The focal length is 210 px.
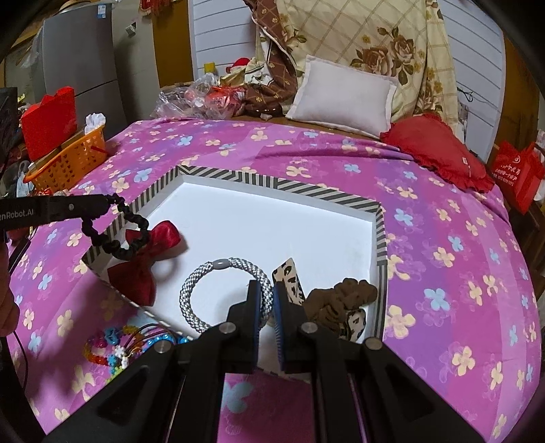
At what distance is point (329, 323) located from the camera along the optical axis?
14.0 cm

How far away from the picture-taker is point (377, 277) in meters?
0.184

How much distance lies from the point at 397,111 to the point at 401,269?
791mm

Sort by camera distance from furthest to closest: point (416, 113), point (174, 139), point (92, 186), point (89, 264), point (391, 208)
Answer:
point (416, 113) > point (174, 139) > point (92, 186) > point (391, 208) > point (89, 264)

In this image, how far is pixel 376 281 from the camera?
18.4cm

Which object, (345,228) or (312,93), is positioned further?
(312,93)

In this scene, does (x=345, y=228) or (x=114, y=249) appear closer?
(x=114, y=249)

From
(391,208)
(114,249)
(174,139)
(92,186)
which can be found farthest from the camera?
(174,139)

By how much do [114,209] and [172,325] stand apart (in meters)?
0.268

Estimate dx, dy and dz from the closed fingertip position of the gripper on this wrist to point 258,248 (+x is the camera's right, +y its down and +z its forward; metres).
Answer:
(-0.006, -0.019, 0.111)

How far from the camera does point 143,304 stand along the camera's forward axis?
0.608ft

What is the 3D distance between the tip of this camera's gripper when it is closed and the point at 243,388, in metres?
0.093

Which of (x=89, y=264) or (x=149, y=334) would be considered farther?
(x=89, y=264)

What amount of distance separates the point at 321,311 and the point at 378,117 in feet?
2.527

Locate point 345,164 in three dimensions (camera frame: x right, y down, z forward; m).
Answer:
(0.169, -0.142, 0.390)

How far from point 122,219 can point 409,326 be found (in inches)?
14.81

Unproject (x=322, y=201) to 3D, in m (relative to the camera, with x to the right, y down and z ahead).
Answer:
(0.081, -0.043, 0.275)

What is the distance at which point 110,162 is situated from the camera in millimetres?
487

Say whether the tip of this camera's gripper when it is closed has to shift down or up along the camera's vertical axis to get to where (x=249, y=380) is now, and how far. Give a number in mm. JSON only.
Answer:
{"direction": "down", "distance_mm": 86}

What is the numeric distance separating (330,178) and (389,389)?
353mm

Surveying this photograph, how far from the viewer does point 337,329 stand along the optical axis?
137mm

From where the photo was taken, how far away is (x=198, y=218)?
279 millimetres

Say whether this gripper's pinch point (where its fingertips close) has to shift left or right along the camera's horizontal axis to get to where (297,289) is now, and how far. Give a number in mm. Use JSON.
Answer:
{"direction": "right", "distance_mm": 30}

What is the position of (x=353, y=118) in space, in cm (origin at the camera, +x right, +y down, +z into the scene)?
(32.8, -41.8, 62.5)

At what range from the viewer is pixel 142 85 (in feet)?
3.641

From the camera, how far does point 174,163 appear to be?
1.315 feet

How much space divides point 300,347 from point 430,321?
202 mm
